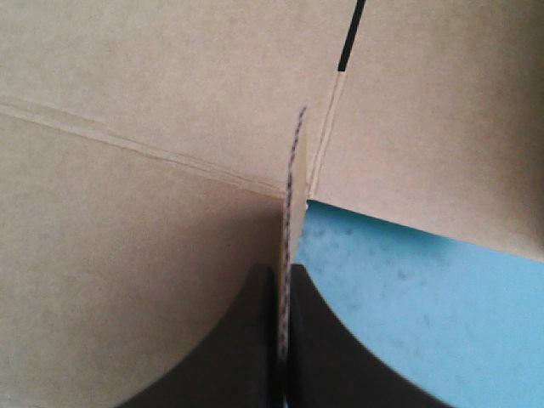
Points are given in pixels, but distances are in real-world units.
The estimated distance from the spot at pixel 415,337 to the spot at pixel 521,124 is five inches.
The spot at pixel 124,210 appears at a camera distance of eight inches.
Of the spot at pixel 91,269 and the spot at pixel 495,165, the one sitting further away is the spot at pixel 495,165.
